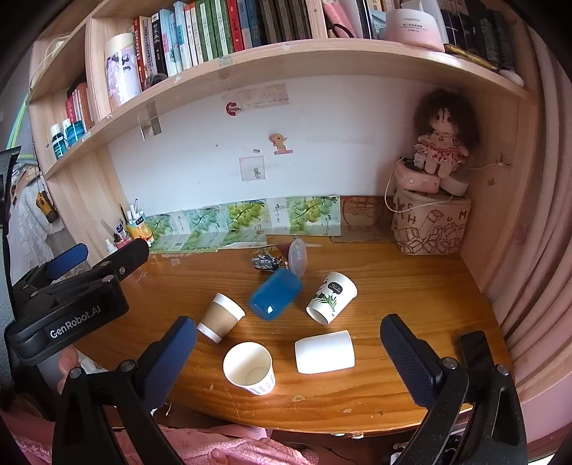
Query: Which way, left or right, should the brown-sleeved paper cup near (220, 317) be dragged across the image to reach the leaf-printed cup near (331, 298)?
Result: right
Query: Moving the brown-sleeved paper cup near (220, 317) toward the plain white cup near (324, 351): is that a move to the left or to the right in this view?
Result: right
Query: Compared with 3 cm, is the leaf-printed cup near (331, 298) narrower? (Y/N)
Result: N
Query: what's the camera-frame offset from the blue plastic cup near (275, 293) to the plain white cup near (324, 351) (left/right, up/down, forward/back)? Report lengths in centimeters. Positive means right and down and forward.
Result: 8.1, 7.1, -10.8
